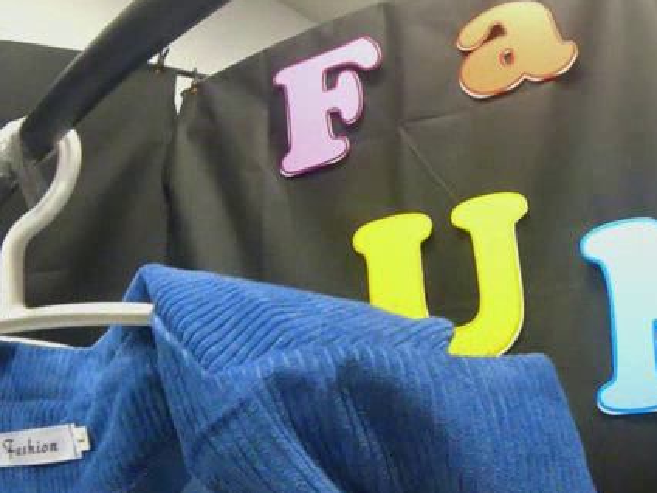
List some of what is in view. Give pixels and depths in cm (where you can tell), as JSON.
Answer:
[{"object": "garment", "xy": [333, 428], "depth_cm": 11.9}, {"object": "loaded hanger", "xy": [24, 318]}]

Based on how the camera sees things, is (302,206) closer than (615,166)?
No

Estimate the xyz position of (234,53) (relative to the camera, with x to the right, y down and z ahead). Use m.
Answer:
(-0.526, -1.183, 2.465)

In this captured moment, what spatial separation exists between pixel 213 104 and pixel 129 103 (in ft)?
0.808

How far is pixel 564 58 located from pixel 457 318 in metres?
0.554

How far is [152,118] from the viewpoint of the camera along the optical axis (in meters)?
1.300

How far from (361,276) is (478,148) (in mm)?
334

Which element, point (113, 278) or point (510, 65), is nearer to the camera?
point (510, 65)

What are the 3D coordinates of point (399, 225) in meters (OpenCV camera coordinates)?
(0.125, -0.044, 0.879)

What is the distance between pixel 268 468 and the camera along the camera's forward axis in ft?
0.372

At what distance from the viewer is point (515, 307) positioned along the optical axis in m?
0.716

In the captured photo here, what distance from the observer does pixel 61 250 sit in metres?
1.046

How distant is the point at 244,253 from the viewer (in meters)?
1.096

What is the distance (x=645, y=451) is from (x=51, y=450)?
675 mm

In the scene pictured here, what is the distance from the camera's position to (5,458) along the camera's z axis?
0.157 meters

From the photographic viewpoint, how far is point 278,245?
3.402ft

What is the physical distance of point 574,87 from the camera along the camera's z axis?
28.58 inches

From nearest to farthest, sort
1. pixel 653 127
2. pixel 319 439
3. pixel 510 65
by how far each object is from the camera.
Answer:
pixel 319 439, pixel 653 127, pixel 510 65
